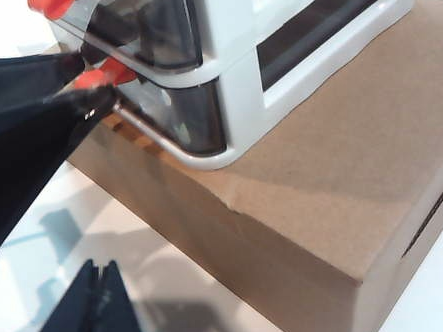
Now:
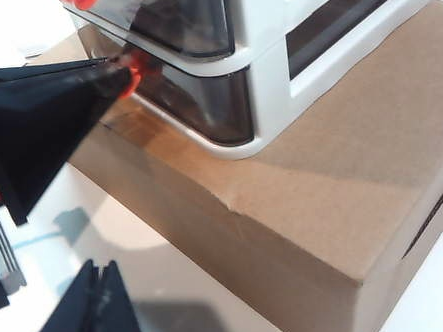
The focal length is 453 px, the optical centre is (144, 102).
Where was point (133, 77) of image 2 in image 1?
moved
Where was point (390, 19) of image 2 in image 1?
[370, 27]
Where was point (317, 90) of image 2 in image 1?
[294, 99]
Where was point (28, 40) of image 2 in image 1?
[22, 41]
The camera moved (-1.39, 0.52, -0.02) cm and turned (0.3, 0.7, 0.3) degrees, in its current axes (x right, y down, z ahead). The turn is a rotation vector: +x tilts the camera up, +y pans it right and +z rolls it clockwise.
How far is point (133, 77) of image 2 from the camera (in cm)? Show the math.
Same point in image 1: it moved, so can't triangulate
Estimated depth: about 21.4 cm
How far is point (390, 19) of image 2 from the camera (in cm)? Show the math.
Same point in image 1: (370, 27)
Lens distortion: small
With the camera's turn undone = (370, 27) rotated by (-0.3, -0.7, -0.3) degrees = (363, 29)
Disparity in x = 363 - 390 = -27 px
Pixels from centre = 363 - 144 = 219 px
Depth = (focal length * move right - pixels from centre * move ahead) / disparity = (453 * (-1.39) - 219 * (-0.02)) / (-27) = (-629.67 - (-4.38)) / (-27) = -625.29 / (-27) = 23.2 cm
